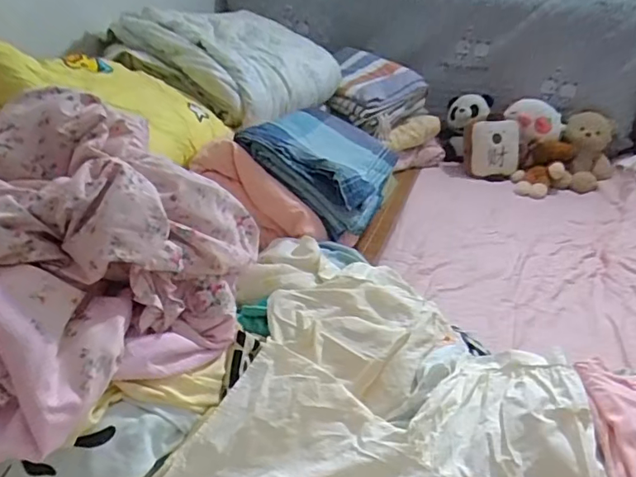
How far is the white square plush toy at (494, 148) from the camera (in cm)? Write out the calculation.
Edges: (494, 121), (494, 175)
Physical size: about 17.5 cm
Size in pixels = 175 - 121 = 54 px
Focal length: about 520 px
Distance from the camera = focal length * physical size / size in pixels = 520 * 17.5 / 54 = 168.5 cm
